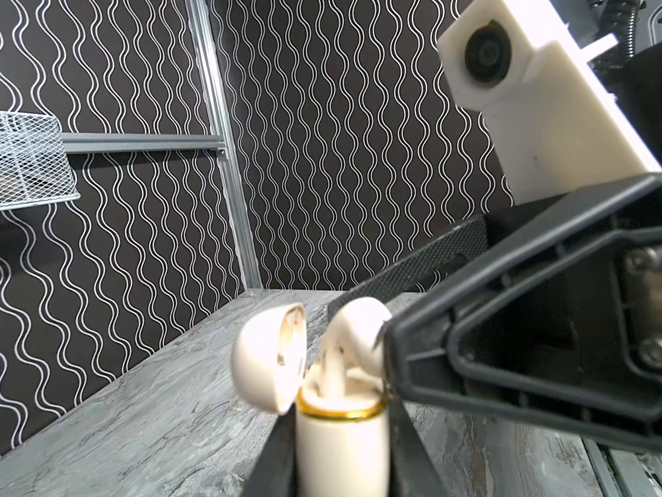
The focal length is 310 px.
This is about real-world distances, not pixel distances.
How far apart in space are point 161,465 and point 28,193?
355 mm

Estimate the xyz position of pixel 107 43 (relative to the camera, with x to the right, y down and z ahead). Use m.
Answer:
(-0.439, -0.380, 0.631)

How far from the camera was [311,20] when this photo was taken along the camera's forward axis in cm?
69.2

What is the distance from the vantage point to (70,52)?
22.68 inches

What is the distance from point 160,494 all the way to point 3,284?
38.9cm

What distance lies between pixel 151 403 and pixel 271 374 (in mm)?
552

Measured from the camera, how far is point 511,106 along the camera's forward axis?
117 mm

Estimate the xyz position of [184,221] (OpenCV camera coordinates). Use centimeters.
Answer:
(-35.7, -6.3, 78.5)

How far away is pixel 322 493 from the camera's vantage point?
67mm

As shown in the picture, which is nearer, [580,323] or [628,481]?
[580,323]

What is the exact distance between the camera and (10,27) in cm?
50.5

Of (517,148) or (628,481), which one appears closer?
(517,148)

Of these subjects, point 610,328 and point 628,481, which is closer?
point 610,328

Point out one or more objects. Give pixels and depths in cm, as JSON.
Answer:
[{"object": "small cream stemmed earbud", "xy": [355, 333], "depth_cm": 7.2}, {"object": "glossy cream plastic charging case", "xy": [341, 457], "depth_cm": 6.6}]

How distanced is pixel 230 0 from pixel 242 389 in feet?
3.105

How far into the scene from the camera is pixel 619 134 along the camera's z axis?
9.5 centimetres

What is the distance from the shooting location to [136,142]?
656 mm

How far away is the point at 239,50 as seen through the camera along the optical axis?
79.8cm
